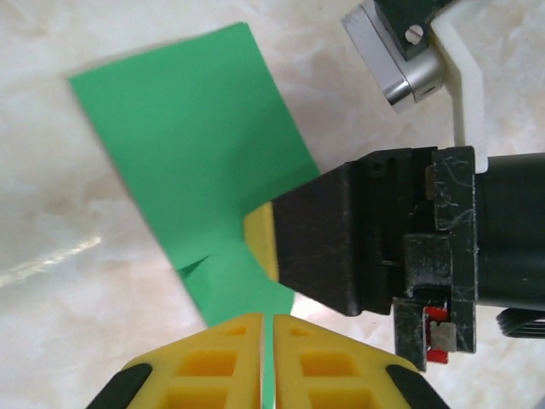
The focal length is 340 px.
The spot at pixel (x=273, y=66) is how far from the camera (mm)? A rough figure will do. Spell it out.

one hundred eighty-five millimetres

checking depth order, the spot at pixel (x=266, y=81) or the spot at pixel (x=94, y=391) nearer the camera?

the spot at pixel (x=94, y=391)

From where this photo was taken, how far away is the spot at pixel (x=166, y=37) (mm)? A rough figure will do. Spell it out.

one hundred sixty-four millimetres

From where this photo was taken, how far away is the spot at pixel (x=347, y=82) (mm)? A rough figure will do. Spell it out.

two hundred three millimetres

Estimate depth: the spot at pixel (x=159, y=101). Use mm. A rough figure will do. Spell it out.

one hundred sixty-two millimetres

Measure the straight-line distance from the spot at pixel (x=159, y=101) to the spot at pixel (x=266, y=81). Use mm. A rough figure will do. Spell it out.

fifty-eight millimetres

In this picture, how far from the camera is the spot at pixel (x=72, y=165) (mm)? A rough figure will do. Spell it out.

one hundred forty-eight millimetres

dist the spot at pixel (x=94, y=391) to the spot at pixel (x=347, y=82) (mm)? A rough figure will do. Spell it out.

two hundred ten millimetres

